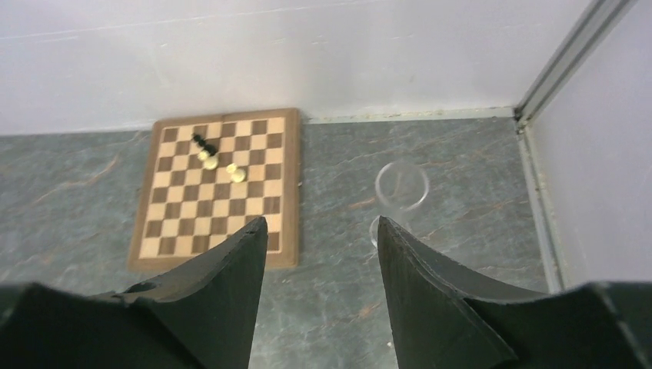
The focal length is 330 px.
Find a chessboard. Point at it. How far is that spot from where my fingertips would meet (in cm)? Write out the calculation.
Where the fingertips would meet: pixel (321, 224), depth ≈ 14.9 cm
Chessboard: pixel (195, 207), depth ≈ 57.0 cm
Ahead = object depth - fingertip depth = 57.0 - 14.9 = 42.1 cm
Right of the fingertips ≈ -22.0 cm
Down from the fingertips ≈ 2.1 cm
Total distance = √(ahead² + right² + down²) = √(42.1² + (-22.0)² + 2.1²) = 47.5 cm
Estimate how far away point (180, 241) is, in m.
0.551
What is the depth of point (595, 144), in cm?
44.1
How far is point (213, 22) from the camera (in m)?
0.453
